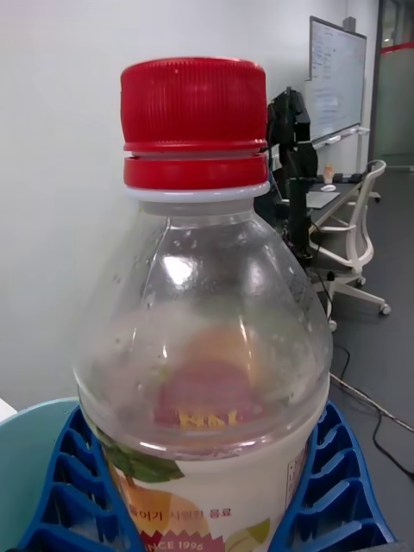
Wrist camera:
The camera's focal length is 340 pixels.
| the spot at pixel 381,111 depth (from camera) | 5.50 m |
| the spot at pixel 127,49 camera distance | 1.57 m |
| camera-to-spot at pixel 30,159 distance | 1.30 m |
| viewer distance to the spot at pixel 71,312 | 1.56 m |
| the spot at pixel 65,390 camera range | 1.60 m |
| the spot at pixel 28,42 camera distance | 1.22 m |
